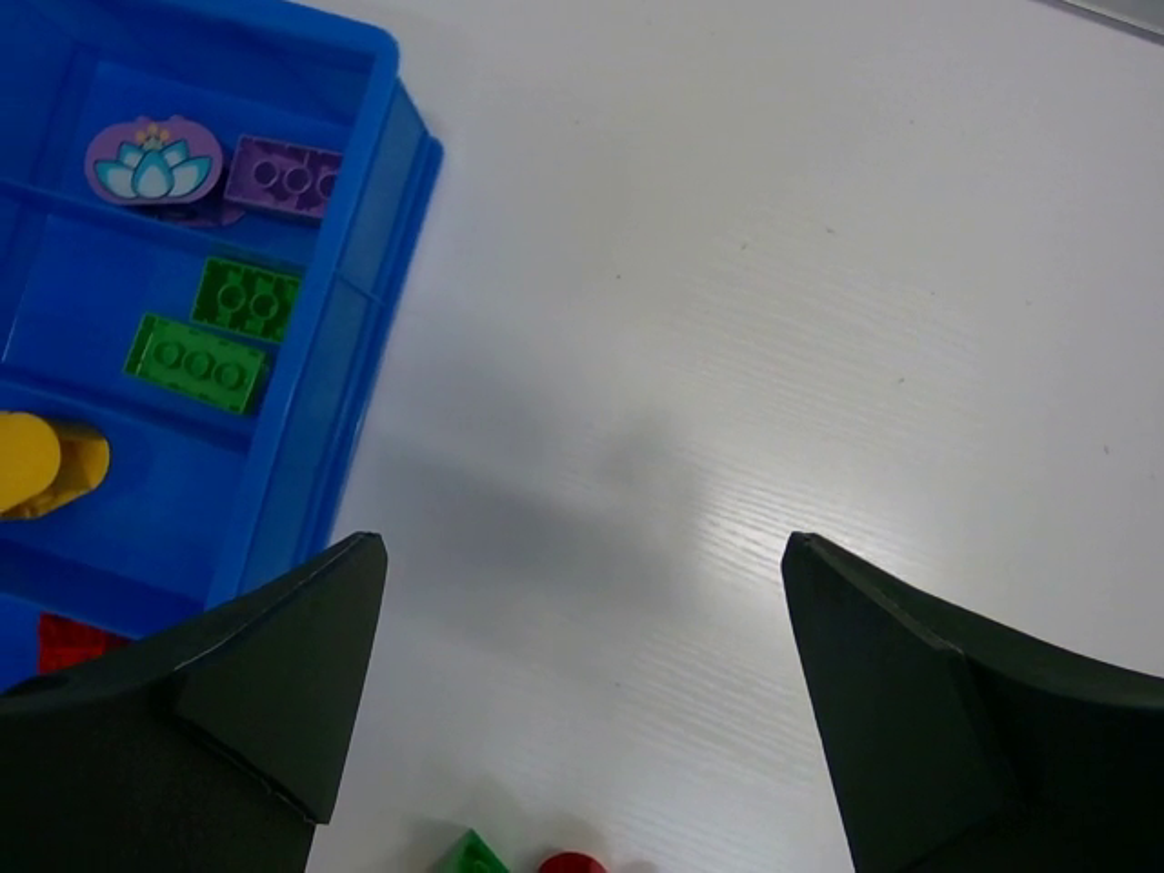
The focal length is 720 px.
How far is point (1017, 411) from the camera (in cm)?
33.4
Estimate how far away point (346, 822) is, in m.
0.339
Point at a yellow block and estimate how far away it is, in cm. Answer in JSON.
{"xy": [55, 462], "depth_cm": 31.5}
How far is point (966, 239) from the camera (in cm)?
33.8
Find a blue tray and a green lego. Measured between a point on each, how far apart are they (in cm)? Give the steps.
Blue tray: pixel (215, 501), depth: about 34.4 cm
Green lego: pixel (191, 362), depth: about 33.9 cm
Offset across the image: about 6.7 cm
Depth offset = 34.4 - 33.9 = 0.5 cm
Straight-line distance = sqrt(offset across the image^2 + depth offset^2) = sqrt(6.7^2 + 0.5^2) = 6.7 cm
